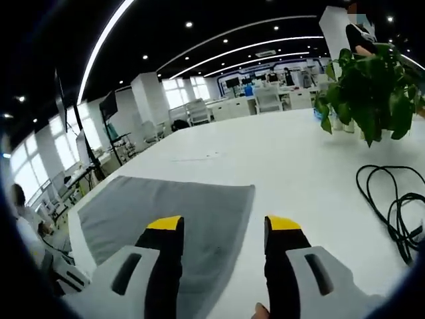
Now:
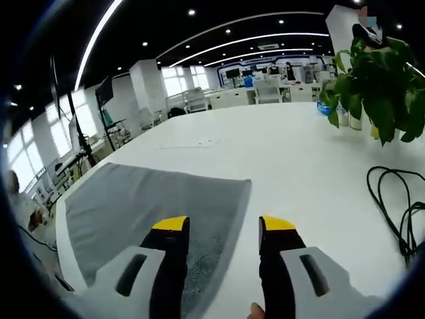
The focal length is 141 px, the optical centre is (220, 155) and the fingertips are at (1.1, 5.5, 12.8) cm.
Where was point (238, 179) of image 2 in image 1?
[243, 185]
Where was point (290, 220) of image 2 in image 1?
[295, 220]
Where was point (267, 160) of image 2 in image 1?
[268, 167]
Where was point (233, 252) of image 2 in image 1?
[239, 253]
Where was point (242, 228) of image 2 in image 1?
[247, 230]
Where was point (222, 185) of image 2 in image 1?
[229, 192]
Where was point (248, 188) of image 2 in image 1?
[252, 193]
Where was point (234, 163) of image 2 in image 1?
[239, 172]
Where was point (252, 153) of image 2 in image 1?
[254, 162]
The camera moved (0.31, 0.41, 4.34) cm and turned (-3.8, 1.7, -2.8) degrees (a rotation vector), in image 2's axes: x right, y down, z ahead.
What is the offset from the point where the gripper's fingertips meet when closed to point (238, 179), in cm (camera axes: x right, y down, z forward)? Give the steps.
In image 1: (243, 185)
Lens distortion: small
Without the rotation = (243, 185) rotated by (3.8, -1.7, 2.8) degrees = (237, 176)
Parallax in y = 176 - 179 = -3 px, too small to triangulate
Estimated depth ≈ 26.5 cm
Right of the camera ≈ 3.5 cm
Down from the camera ≈ 4.7 cm
Offset = (right, down, depth) - fingertips = (3.5, 4.7, 26.5) - (1.1, 5.5, 12.8) = (2.4, -0.8, 13.7) cm
If I closed now, would that point be between the fingertips? no
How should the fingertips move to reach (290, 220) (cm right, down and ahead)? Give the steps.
In image 1: (295, 220)
Lens distortion: too large to triangulate
Estimated depth ≈ 15.9 cm
Right of the camera ≈ 9.5 cm
Down from the camera ≈ 8.9 cm
Offset = (right, down, depth) - fingertips = (9.5, 8.9, 15.9) - (1.1, 5.5, 12.8) = (8.4, 3.4, 3.1) cm
If I closed now, would that point be between the fingertips? no
